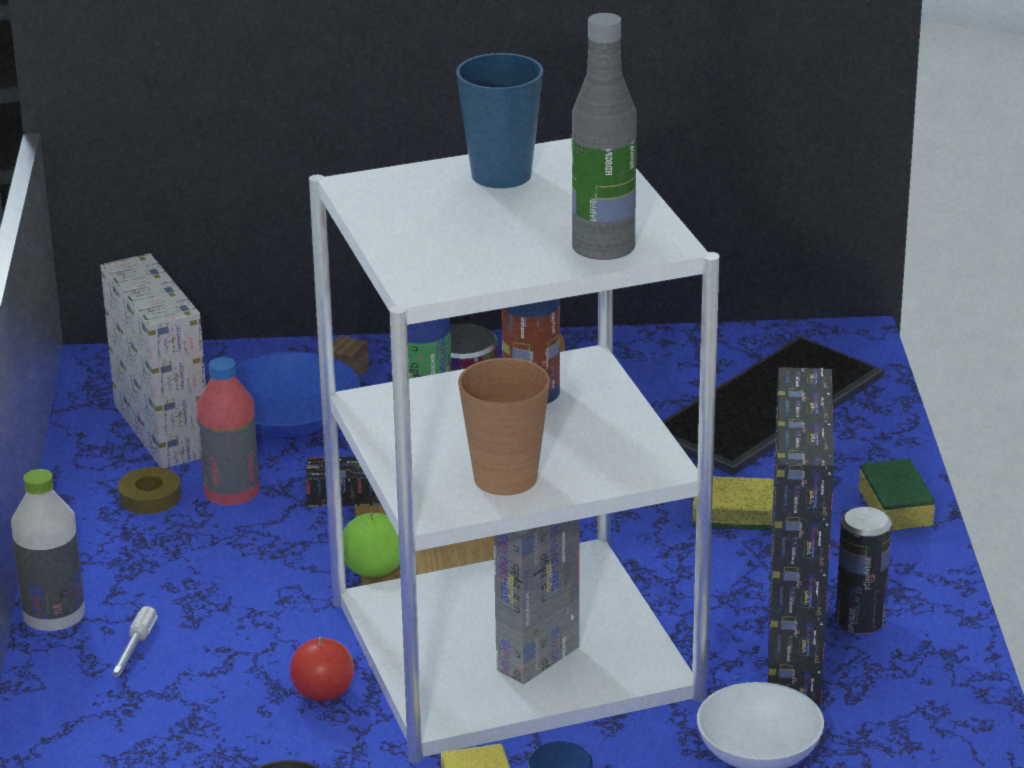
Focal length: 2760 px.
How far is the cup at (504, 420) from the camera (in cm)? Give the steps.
True size ≈ 13.5 cm
Opposite edges: (504, 358), (504, 495)
Apparent size = 495 − 358 = 137 px
Depth = focal length × true size / apparent size = 2760 × 13.5 / 137 = 272.0 cm
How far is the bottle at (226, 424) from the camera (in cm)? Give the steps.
True size ≈ 17.8 cm
Opposite edges: (221, 357), (232, 504)
Apparent size = √((232 − 221)² + (504 − 357)²) = 147 px
Depth = focal length × true size / apparent size = 2760 × 17.8 / 147 = 334.2 cm
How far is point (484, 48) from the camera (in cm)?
334.2
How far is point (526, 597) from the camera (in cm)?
280.7
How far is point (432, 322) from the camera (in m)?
3.248
